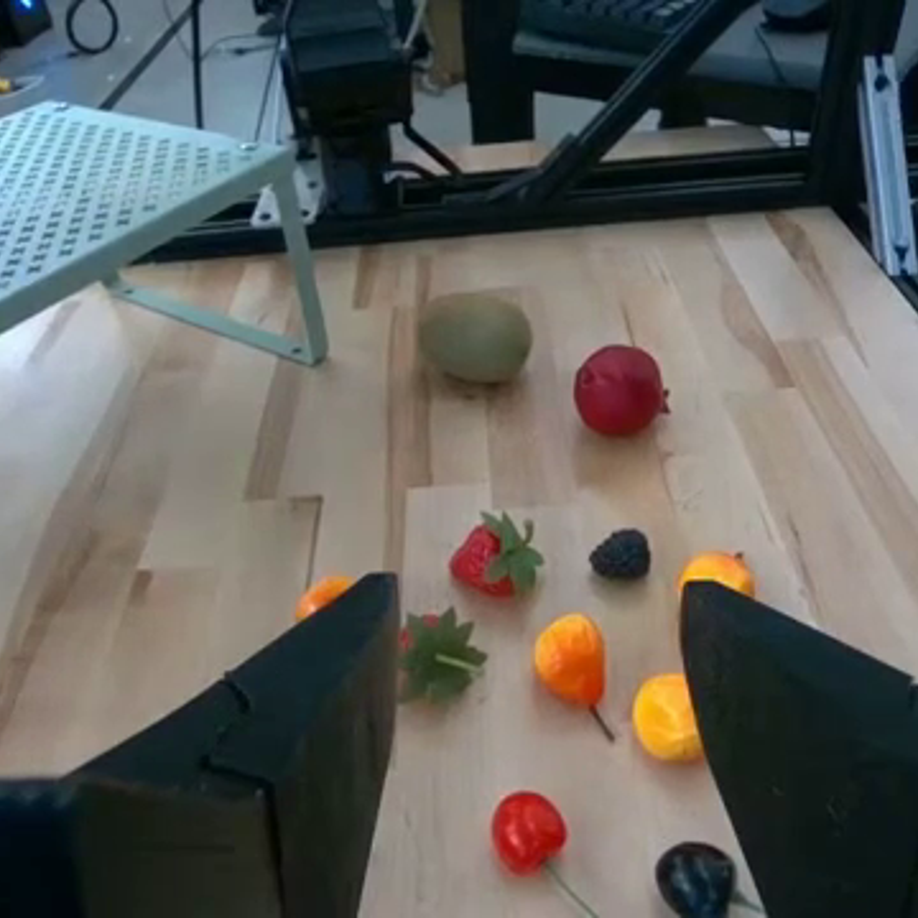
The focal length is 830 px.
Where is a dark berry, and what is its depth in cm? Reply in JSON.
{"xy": [620, 559], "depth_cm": 36.4}
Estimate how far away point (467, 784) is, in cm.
30.6
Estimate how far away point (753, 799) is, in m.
0.086
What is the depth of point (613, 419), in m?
0.430
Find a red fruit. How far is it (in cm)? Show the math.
Location: (620, 396)
Opposite edges: (575, 390), (664, 390)
Apparent size = 664 − 575 = 89 px
Real size ≈ 4.6 cm
Depth = focal length × real size ÷ apparent size = 830 × 4.6 ÷ 89 = 42.9 cm
